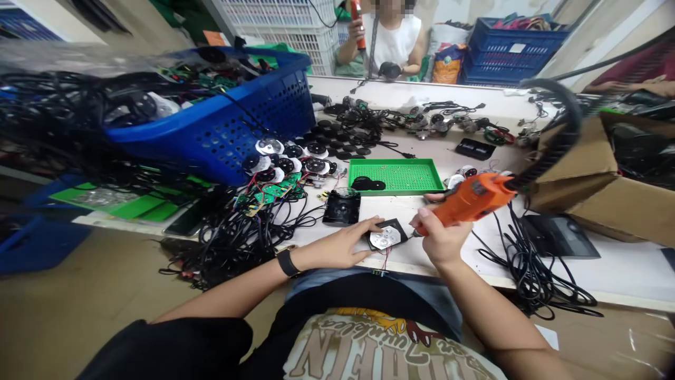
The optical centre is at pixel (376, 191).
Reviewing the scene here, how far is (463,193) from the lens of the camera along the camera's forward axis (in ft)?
0.57

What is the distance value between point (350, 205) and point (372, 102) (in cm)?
71.1

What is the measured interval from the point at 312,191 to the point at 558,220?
558mm

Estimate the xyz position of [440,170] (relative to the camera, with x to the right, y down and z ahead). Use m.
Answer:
(0.190, -0.084, 0.504)

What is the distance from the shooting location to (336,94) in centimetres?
83.5

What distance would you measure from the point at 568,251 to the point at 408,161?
0.43 meters

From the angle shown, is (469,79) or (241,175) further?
(469,79)

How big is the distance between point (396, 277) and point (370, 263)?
14.5cm

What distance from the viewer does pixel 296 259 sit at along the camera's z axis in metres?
0.26

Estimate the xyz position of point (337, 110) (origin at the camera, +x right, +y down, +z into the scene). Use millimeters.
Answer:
(-162, -444, 704)

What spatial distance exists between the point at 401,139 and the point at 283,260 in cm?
57.0

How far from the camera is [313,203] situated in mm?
425

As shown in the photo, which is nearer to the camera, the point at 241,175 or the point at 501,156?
the point at 241,175

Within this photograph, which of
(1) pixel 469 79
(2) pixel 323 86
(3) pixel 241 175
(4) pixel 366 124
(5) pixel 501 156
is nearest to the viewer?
(3) pixel 241 175

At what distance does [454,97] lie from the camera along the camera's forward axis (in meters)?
0.83

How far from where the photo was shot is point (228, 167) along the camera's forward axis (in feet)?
1.28

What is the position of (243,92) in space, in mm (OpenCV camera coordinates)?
(-255, -250, 324)

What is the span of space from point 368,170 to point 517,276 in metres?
0.45

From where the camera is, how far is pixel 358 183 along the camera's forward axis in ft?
1.50

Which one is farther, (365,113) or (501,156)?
(365,113)

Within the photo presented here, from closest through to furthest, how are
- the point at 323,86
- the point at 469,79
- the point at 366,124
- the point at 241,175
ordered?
1. the point at 241,175
2. the point at 366,124
3. the point at 323,86
4. the point at 469,79

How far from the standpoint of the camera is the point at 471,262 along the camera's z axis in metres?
0.35

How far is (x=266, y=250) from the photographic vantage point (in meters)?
0.34
